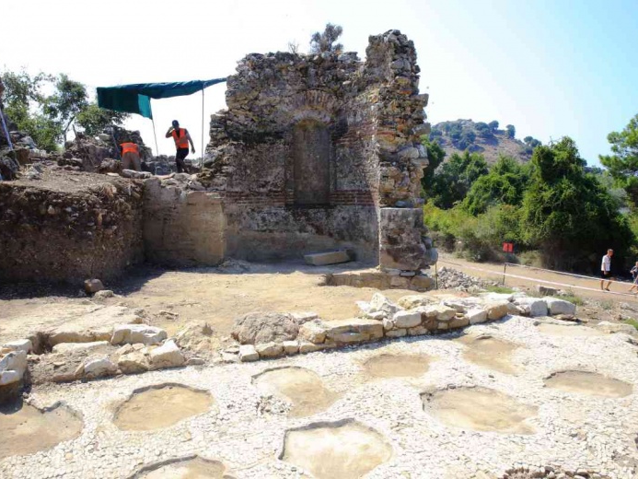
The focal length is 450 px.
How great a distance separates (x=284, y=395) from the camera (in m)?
3.88

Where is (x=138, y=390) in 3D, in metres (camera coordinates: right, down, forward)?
(-1.58, 1.31, 3.88)

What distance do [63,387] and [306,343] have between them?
2.31 metres

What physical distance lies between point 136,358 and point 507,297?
5097mm

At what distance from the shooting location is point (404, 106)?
922cm

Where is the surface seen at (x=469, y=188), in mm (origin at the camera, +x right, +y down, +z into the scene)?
(12087, -4125, 36310)

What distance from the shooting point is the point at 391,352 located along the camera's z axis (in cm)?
488

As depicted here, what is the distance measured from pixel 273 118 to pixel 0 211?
592 centimetres

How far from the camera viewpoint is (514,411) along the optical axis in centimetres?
374

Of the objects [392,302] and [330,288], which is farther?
[330,288]

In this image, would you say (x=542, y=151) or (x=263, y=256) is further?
(x=542, y=151)

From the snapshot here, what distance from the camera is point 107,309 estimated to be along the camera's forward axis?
5.65 metres

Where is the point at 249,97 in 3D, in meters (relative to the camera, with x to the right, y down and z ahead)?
(-1.60, -3.25, 10.19)

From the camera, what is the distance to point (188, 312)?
611 centimetres

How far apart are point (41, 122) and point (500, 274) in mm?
23362

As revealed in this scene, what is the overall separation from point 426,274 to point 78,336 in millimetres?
6592

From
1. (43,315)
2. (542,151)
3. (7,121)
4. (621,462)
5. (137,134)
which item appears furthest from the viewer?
(542,151)

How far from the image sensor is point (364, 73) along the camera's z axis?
9920mm

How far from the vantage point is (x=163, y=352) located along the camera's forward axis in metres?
4.31

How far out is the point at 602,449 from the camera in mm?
3159

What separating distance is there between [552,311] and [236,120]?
24.4 feet

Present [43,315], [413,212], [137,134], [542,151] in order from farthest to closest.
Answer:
[542,151]
[137,134]
[413,212]
[43,315]

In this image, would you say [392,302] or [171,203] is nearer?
[392,302]
